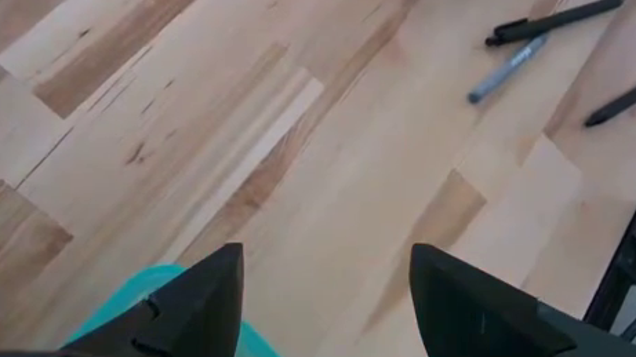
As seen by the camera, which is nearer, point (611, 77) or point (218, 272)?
point (218, 272)

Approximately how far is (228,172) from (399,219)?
0.353 ft

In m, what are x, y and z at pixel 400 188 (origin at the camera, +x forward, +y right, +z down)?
(0.280, 0.051, 0.006)

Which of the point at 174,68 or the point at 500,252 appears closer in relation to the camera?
the point at 174,68

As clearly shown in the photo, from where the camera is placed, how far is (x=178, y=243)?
23.3 centimetres

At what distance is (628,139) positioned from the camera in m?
0.346

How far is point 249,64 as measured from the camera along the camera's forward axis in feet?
0.854

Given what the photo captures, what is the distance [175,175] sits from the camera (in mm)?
238

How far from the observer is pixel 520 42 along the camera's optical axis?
32.8 centimetres

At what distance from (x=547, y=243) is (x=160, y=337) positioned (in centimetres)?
30.5

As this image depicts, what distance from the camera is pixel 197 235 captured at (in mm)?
237

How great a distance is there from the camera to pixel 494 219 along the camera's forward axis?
0.298 meters

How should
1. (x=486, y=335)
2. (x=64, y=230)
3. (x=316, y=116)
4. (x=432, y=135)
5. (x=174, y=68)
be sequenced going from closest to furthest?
1. (x=486, y=335)
2. (x=64, y=230)
3. (x=174, y=68)
4. (x=316, y=116)
5. (x=432, y=135)

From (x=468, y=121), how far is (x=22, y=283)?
0.275 metres

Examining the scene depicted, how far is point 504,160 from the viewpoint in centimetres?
30.7

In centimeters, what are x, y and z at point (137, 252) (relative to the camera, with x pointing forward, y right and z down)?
(22.5, -9.4, 3.9)

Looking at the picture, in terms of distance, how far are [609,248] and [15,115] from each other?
38.4 centimetres

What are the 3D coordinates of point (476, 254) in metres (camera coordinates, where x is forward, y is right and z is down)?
(0.290, 0.101, 0.049)

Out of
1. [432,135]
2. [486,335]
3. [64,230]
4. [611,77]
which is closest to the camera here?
[486,335]

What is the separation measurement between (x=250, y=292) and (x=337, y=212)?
68 millimetres

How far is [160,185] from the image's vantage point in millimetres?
234

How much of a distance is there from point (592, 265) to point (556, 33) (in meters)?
0.170

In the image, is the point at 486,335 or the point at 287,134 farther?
the point at 287,134
